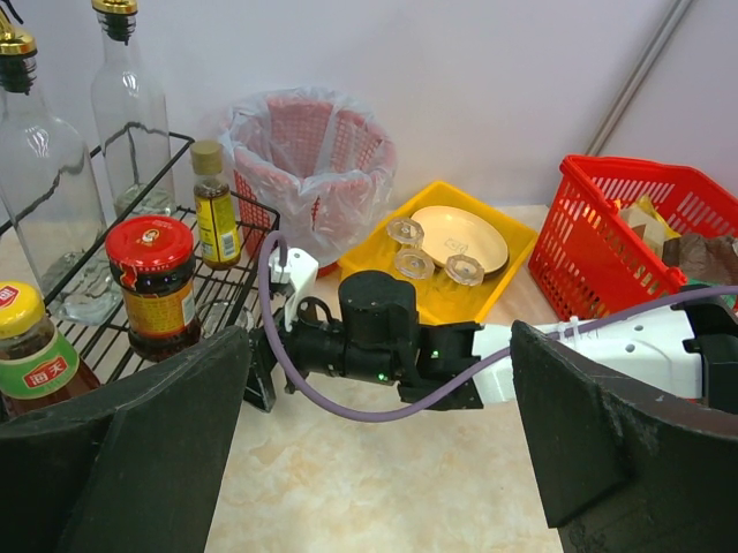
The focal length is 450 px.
How far ahead of your fingertips is the red lid at pixel <150, 242>, counting only the way the gripper faces?
(a) 13 in (b) 24 in (c) 7 in
Answer: (c) 7 in
Sideways, where's the red lid at pixel <150, 242> compared to the fingertips?
(a) 7 in to the left (b) 7 in to the right
Answer: (a) 7 in to the left
